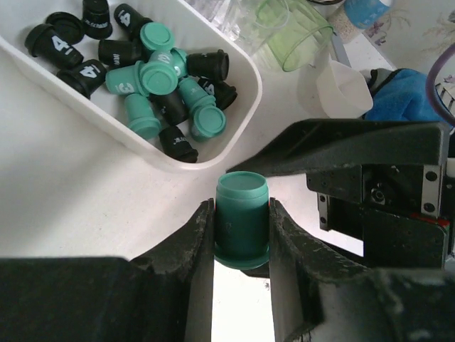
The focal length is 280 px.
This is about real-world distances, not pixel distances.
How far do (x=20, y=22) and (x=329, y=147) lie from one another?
0.986 feet

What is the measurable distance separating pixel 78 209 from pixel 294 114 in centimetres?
30.2

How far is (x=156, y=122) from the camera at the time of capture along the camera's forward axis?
11.21 inches

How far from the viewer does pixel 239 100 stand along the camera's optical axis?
33.6 centimetres

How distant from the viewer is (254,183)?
12.7 centimetres

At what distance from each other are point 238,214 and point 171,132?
19.0cm

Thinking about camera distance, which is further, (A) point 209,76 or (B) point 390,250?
(A) point 209,76

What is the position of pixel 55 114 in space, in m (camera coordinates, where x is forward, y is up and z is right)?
(0.275, 0.058, -0.172)

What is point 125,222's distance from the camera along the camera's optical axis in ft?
0.907

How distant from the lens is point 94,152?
0.923 feet

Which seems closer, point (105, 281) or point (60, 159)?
point (105, 281)

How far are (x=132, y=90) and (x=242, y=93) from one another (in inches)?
4.93

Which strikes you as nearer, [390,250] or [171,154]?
[390,250]

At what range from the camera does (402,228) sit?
17.6 cm

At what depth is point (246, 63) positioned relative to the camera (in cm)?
31.5

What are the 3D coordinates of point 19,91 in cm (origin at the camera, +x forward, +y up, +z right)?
(26.8, 7.8, -20.3)

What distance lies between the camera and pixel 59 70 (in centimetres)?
27.4
